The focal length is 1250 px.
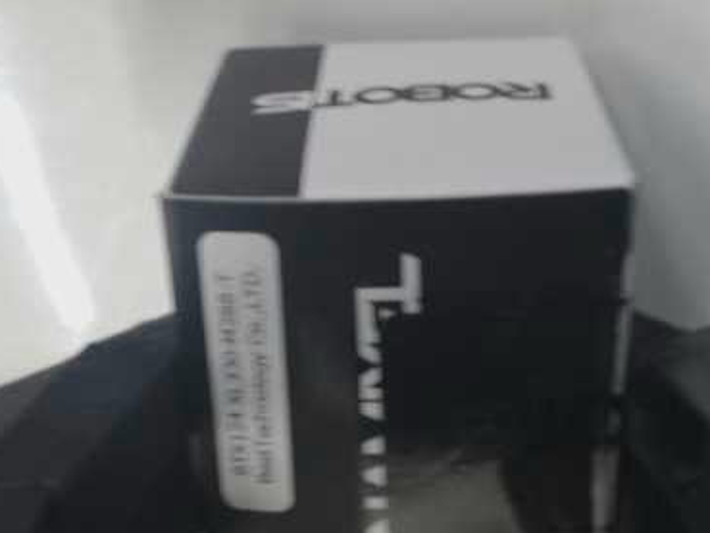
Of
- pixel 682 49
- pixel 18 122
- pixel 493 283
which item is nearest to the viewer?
pixel 493 283

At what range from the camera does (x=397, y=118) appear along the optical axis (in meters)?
0.139

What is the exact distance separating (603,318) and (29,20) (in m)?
0.099

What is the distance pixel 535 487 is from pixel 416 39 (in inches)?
2.81

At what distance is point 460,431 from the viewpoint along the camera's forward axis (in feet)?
0.422

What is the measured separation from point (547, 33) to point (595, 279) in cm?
6.3

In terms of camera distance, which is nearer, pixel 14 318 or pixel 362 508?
pixel 362 508

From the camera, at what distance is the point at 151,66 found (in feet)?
0.594

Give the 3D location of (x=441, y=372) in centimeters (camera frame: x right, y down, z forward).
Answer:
(0.9, 1.1, 12.6)

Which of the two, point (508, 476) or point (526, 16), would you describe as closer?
point (508, 476)

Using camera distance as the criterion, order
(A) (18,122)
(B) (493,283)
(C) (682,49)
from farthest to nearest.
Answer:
(A) (18,122) > (C) (682,49) > (B) (493,283)

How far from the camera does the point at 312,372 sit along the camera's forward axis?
12.7cm

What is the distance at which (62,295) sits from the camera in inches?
7.81

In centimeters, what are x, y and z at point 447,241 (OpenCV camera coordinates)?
(0.9, -0.2, 11.9)

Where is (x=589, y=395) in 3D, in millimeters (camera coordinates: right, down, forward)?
(24, 13, 127)

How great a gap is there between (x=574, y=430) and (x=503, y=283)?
19 mm

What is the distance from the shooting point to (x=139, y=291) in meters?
0.197

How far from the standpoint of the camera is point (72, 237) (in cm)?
19.4

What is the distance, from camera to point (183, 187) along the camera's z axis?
0.401 feet

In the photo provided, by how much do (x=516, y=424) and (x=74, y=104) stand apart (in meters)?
0.090

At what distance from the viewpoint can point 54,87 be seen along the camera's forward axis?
183mm

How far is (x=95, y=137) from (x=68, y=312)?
3.0cm
